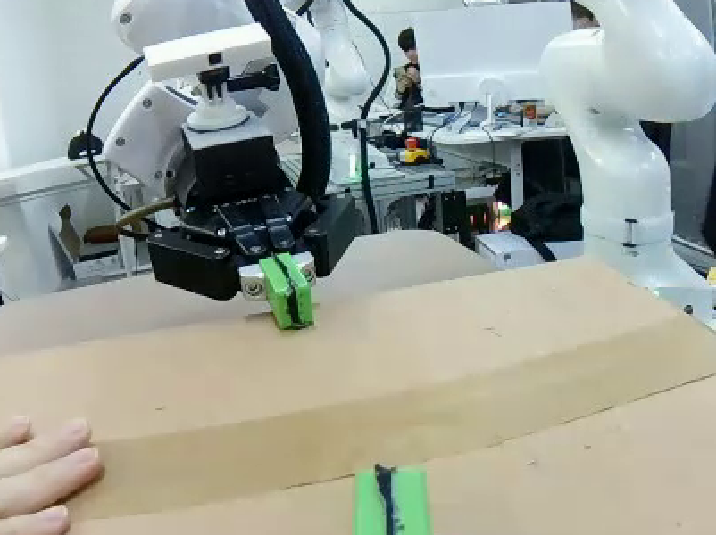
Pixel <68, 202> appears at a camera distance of 367.7 cm.
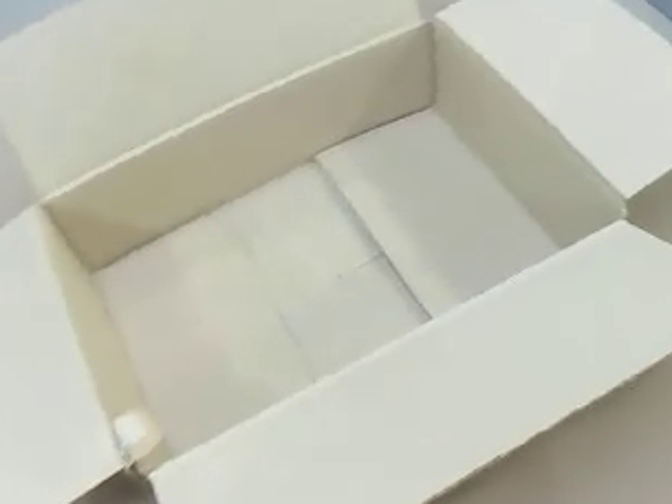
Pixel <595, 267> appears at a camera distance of 46.2 cm.
